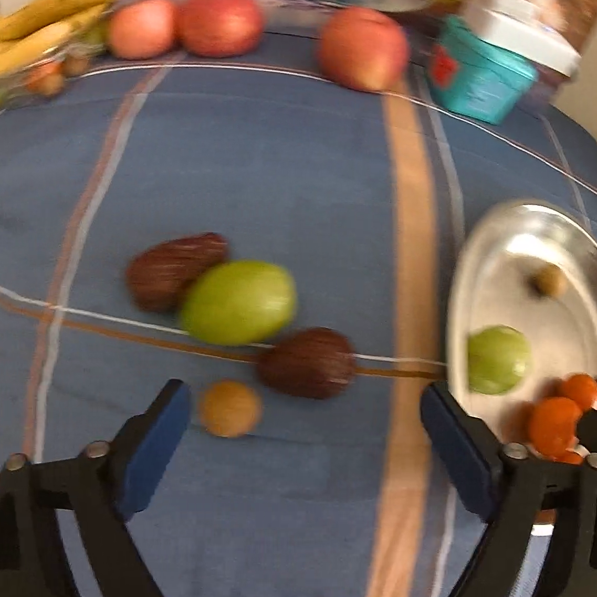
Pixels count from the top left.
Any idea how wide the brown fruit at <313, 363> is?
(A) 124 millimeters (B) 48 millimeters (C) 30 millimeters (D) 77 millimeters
C
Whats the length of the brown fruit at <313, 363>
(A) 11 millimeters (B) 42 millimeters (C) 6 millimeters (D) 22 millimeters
B
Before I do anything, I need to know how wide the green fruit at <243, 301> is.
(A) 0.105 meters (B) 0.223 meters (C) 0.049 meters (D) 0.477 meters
C
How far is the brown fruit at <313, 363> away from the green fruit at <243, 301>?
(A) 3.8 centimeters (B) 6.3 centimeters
A
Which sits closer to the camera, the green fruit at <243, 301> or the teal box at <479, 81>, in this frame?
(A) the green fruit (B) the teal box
A
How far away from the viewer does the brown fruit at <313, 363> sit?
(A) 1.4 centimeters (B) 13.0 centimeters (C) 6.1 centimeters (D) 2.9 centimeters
B
